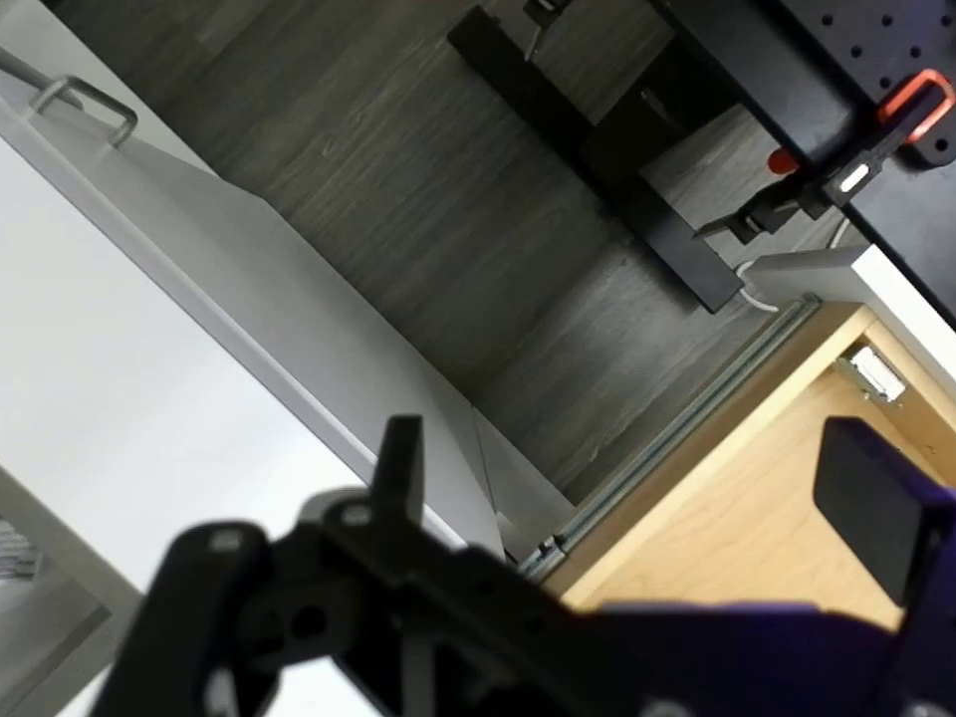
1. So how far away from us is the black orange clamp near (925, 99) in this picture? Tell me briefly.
The range from the camera to the black orange clamp near (925, 99) is 0.406 m.
